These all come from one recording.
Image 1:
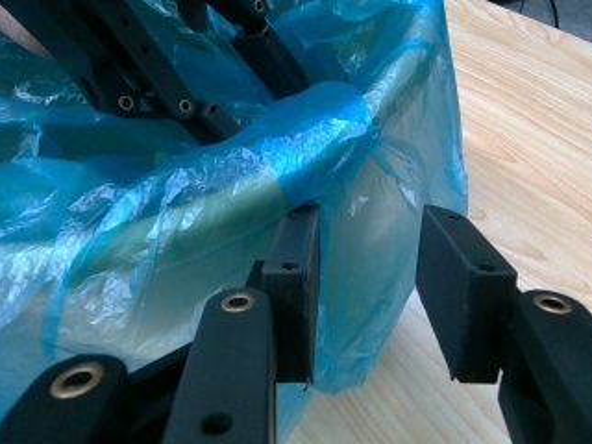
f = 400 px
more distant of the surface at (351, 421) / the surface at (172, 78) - The surface at (351, 421)
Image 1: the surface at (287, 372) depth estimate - 3.0 inches
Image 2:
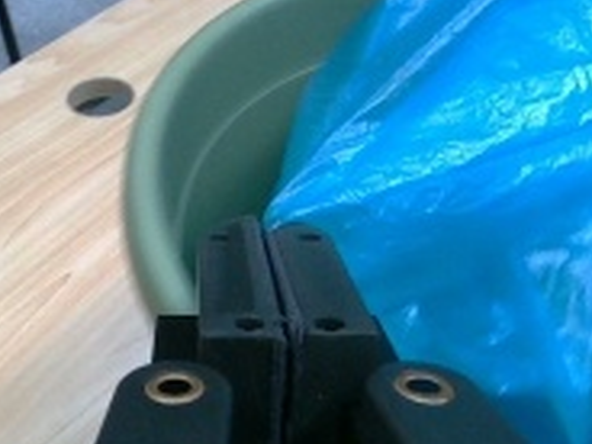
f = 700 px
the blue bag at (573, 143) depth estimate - 5.6 inches
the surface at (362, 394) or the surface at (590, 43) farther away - The surface at (590, 43)
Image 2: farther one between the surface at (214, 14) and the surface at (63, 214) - The surface at (214, 14)
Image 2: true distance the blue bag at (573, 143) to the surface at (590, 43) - 1.2 inches
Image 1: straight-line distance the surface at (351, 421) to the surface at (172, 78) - 8.1 inches
